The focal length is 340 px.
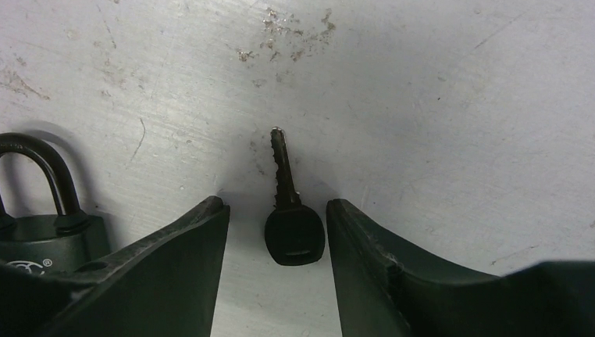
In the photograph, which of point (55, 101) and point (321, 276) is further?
point (321, 276)

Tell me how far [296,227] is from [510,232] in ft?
0.32

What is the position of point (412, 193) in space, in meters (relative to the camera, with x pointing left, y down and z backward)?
(-0.050, 0.011, -0.149)

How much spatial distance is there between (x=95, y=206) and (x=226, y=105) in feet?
0.26

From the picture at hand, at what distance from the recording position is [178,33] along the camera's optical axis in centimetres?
12.5

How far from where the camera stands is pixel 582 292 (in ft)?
0.11

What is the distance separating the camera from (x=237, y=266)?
0.16 meters

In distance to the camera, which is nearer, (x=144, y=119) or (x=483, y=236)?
(x=144, y=119)

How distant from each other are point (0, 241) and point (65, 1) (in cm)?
9.8

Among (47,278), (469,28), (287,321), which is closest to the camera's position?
(47,278)

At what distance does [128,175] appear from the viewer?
14.6 centimetres

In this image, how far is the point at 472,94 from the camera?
5.25 inches

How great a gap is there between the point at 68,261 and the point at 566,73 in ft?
0.69

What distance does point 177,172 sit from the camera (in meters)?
0.15

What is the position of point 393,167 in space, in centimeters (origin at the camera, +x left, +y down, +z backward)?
(-4.0, 0.0, -14.5)

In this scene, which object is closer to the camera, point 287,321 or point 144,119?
point 144,119

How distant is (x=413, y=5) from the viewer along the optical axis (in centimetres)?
12.2

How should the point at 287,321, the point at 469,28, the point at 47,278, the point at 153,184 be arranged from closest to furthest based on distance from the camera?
the point at 47,278 < the point at 469,28 < the point at 153,184 < the point at 287,321

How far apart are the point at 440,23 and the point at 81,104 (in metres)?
0.14

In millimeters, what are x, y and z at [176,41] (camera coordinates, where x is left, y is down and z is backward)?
(46, -48, -126)

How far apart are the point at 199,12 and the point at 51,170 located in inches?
3.38

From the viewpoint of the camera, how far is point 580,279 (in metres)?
0.03

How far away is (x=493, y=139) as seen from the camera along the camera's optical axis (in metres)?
0.14
